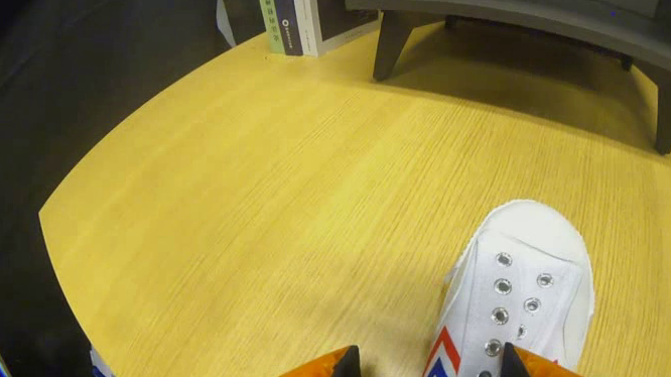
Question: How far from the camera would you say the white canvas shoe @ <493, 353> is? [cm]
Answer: 11.7 cm

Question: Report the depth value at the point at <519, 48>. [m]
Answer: 0.396 m

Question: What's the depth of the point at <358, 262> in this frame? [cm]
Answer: 22.3 cm

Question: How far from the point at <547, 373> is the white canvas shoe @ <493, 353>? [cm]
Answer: 3.0 cm

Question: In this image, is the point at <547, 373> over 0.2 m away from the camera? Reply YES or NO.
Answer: NO

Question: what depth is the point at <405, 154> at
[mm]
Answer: 281 mm

